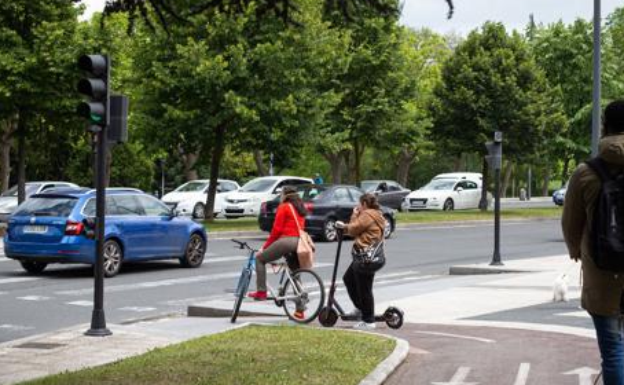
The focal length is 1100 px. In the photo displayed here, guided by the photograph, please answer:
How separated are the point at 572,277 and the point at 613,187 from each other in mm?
14768

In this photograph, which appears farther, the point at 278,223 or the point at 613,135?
the point at 278,223

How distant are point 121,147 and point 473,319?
4882 centimetres

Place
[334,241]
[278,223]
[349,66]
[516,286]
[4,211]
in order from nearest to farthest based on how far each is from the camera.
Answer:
1. [278,223]
2. [516,286]
3. [334,241]
4. [4,211]
5. [349,66]

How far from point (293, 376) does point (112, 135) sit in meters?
4.69

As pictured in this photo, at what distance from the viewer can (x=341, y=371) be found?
9.06m

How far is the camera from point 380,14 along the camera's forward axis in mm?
6722

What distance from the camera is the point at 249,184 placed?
43588 millimetres

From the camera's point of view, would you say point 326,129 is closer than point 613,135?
No

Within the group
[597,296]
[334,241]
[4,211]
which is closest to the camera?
[597,296]

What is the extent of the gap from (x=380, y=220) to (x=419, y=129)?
37.5 m

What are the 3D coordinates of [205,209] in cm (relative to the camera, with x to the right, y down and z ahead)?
(-378, 61, 3914)

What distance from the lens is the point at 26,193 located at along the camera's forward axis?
40.6 m

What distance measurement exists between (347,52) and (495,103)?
695cm

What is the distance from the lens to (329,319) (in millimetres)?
13053

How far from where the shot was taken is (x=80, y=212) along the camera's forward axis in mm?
19719

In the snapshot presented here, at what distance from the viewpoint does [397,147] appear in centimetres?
5251

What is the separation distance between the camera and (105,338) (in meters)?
11.9

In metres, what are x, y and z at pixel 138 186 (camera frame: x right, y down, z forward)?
(-9.96, -0.35, 63.43)

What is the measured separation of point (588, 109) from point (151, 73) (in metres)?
26.0

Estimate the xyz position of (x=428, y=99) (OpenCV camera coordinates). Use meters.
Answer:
(5.42, -4.33, 51.21)

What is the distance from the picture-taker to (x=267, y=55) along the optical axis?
115 feet

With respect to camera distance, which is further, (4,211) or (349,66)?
(349,66)
